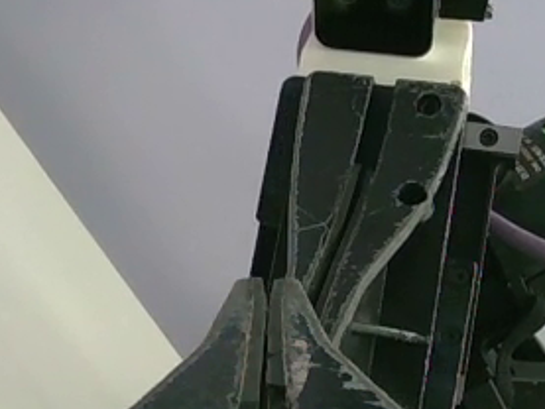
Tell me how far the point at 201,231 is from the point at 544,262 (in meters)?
0.508

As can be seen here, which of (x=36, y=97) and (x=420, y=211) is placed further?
(x=36, y=97)

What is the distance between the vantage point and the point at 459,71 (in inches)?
10.20

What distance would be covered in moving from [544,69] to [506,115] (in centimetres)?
5.3

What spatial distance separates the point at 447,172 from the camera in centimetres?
23.2

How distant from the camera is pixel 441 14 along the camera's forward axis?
0.260m

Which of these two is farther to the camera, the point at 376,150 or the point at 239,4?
the point at 239,4

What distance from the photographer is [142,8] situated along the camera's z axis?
2.504 ft

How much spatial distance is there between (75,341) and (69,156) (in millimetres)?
260

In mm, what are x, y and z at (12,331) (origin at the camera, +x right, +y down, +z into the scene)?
(-180, 88, 535)

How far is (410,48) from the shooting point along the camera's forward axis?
26.1 cm

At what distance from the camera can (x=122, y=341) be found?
65.7cm

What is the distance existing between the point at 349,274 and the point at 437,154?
0.177ft

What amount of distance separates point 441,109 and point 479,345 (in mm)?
130

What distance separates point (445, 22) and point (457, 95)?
0.044 metres

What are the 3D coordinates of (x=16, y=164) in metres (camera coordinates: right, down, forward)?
(-0.231, -0.037, 0.697)

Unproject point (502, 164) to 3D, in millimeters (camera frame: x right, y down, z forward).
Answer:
(73, -13, 242)

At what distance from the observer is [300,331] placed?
11.4 cm

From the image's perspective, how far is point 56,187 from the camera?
79.9 centimetres

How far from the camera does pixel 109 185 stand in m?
0.790

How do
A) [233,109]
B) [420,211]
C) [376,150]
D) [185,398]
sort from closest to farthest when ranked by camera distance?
[185,398] < [420,211] < [376,150] < [233,109]

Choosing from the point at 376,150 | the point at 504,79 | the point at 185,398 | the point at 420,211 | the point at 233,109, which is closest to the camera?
the point at 185,398

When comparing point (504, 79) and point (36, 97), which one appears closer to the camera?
point (504, 79)
